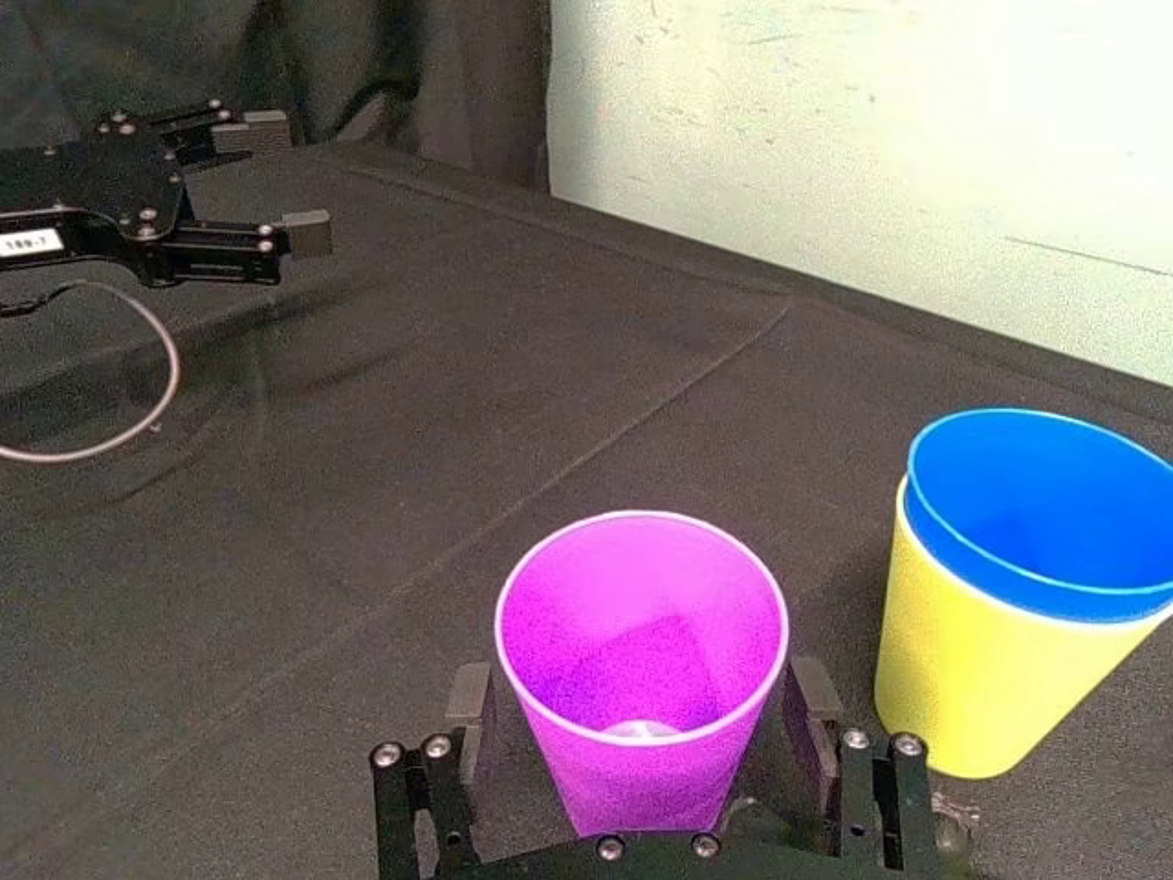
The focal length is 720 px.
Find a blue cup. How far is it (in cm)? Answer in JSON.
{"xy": [1045, 508], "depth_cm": 19.8}
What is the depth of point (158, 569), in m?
0.289
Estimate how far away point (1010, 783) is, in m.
0.207
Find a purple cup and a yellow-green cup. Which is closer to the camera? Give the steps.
Purple cup: at (646, 627), depth ≈ 20.4 cm
Yellow-green cup: at (996, 646), depth ≈ 16.3 cm
Compare the depths: 16.3 < 20.4
Answer: yellow-green cup
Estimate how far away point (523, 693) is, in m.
0.156
